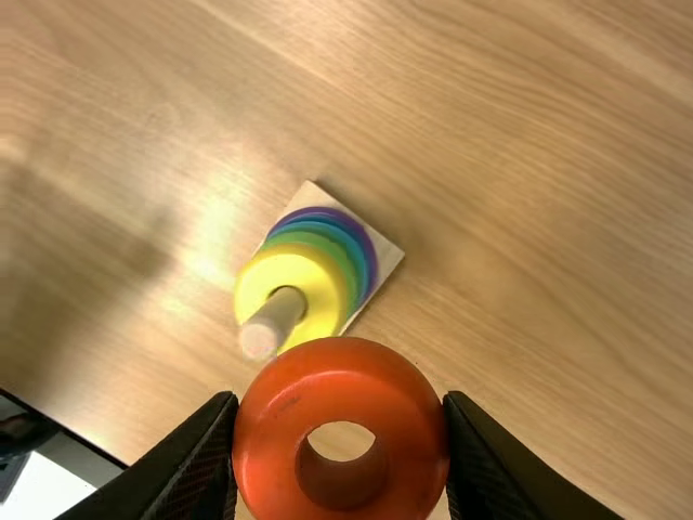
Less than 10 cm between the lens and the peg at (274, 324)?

No.

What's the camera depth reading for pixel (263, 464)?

7.7 cm.

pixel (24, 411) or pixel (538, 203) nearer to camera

Pixel (538, 203).

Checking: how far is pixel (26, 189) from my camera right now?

31.8 cm.

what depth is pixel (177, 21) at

29.2 cm.

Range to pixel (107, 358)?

33.3 cm.

